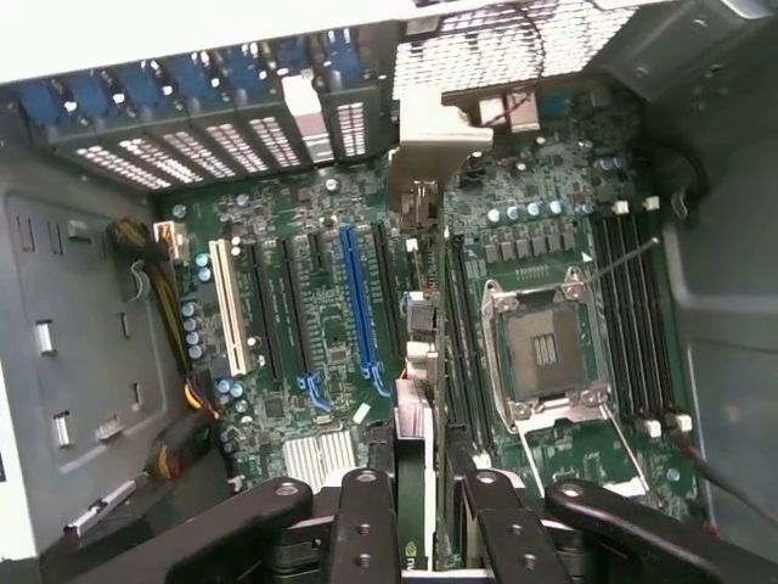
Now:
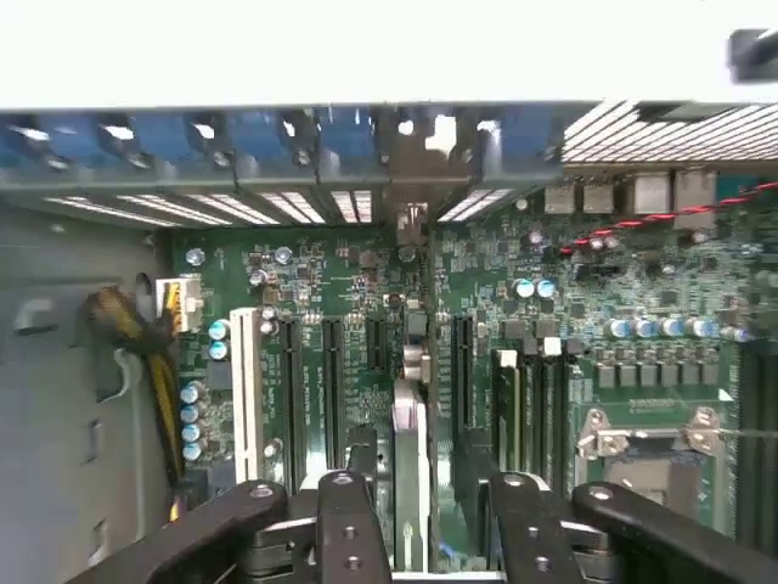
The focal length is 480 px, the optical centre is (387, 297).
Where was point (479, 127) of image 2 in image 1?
[325, 64]
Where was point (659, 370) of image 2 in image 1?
[531, 243]
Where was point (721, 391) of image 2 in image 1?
[583, 254]
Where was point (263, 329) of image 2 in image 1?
[234, 252]
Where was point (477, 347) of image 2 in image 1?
[393, 246]
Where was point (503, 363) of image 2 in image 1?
[409, 248]
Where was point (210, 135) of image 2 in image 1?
[169, 90]
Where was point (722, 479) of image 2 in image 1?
[595, 320]
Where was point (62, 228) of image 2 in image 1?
[88, 178]
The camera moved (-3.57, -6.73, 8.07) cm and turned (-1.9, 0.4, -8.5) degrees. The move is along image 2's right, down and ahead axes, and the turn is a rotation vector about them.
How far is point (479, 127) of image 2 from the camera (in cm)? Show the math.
Same point in image 1: (325, 64)
Lens distortion: small
Corrected for the turn = (325, 64) rotated by (1.9, -0.4, 8.5) degrees = (357, 37)
Shift in x = 357 - 479 = -122 px
Pixels from centre = 357 - 387 = -30 px
Depth = (focal length * move right - pixels from centre * move ahead) / shift = (480 * (-3.57) - (-30) * 8.07) / (-122) = (-1713.6 - (-242.1)) / (-122) = -1471.5 / (-122) = 12.1 cm
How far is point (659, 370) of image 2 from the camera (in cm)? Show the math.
Same point in image 1: (531, 243)
Lens distortion: small
Corrected for the turn = (531, 243) rotated by (1.9, -0.4, 8.5) degrees = (535, 249)
Shift in x = 535 - 659 = -124 px
Pixels from centre = 535 - 387 = 148 px
Depth = (focal length * move right - pixels from centre * move ahead) / shift = (480 * (-3.57) - 148 * 8.07) / (-124) = (-1713.6 - 1194.36) / (-124) = -2907.96 / (-124) = 23.5 cm
